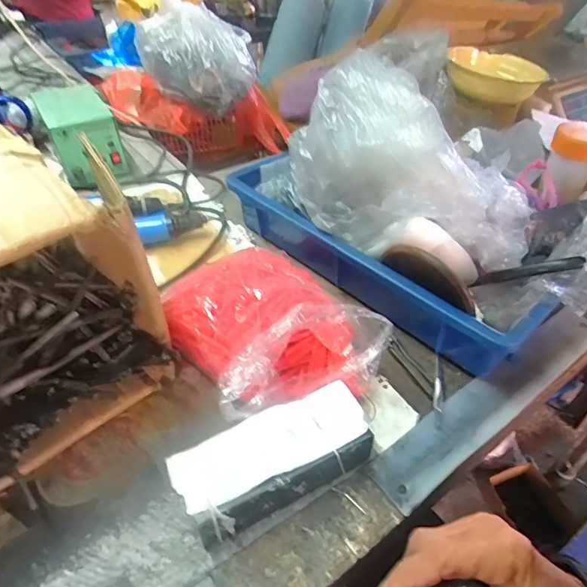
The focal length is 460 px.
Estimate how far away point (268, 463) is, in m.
0.35
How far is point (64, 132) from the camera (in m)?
0.67
